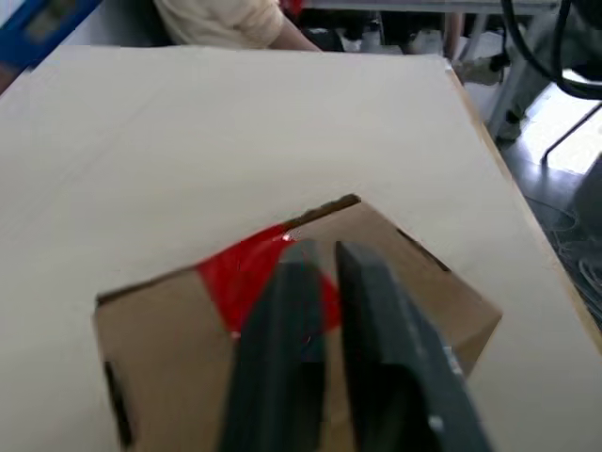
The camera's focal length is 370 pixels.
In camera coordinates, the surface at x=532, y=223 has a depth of 26.2 centimetres.
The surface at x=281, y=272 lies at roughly 7.6 centimetres from the camera.
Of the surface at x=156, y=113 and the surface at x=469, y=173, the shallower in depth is the surface at x=469, y=173.
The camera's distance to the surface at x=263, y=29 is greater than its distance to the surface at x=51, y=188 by 55.5 centimetres.
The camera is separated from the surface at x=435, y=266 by 14.4 centimetres.
